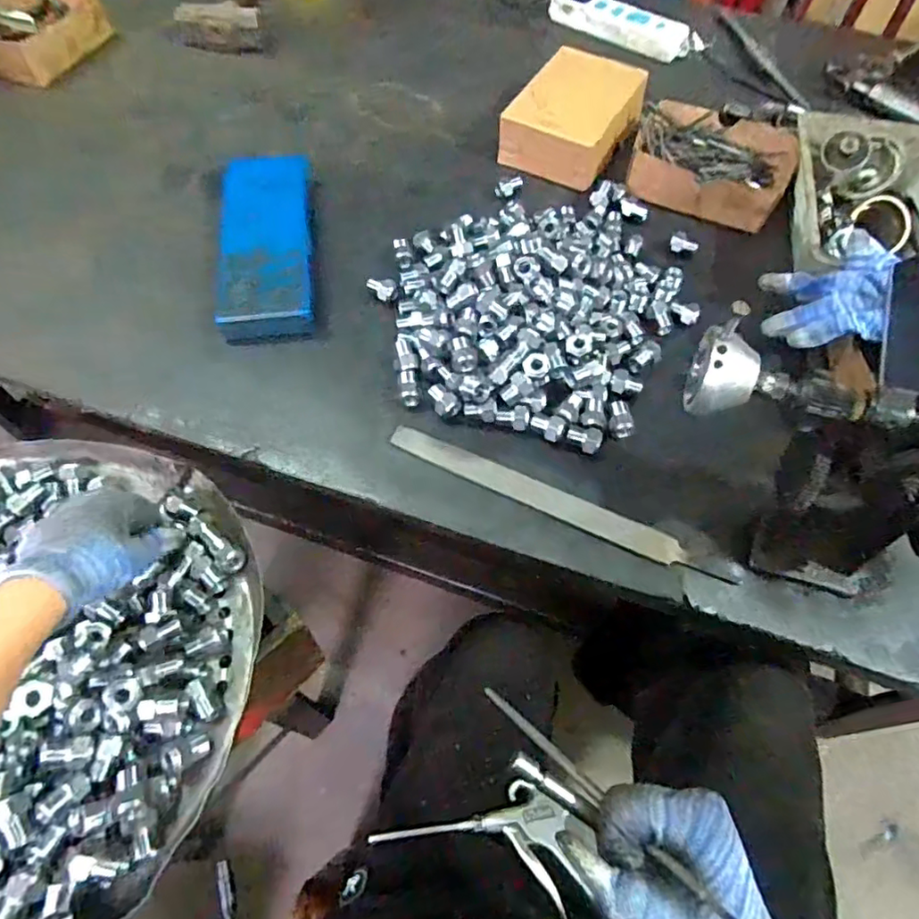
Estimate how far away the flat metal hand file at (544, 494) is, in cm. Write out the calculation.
Opposite edges: (391, 444), (742, 569)
True span ≈ 31.3 cm
Span in the image = √((742 - 391)² + (569 - 444)²) = 373 px
Focal length ≈ 590 px
Distance = focal length × true span / span in the image = 590 × 31.3 / 373 = 49.5 cm
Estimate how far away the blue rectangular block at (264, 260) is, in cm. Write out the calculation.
Opposite edges: (260, 156), (265, 341)
True span ≈ 19.1 cm
Span in the image = √((265 - 260)² + (341 - 156)²) = 185 px
Distance = focal length × true span / span in the image = 590 × 19.1 / 185 = 60.9 cm
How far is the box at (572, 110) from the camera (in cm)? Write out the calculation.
Opposite edges: (591, 53), (548, 181)
True span ≈ 16.2 cm
Span in the image = √((591 - 548)² + (181 - 53)²) = 135 px
Distance = focal length × true span / span in the image = 590 × 16.2 / 135 = 70.8 cm
